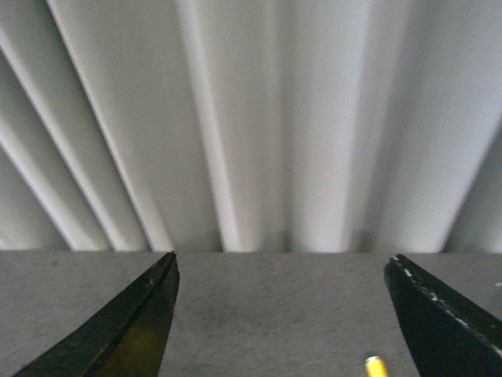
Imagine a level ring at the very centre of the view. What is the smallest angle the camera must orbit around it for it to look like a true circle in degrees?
About 52°
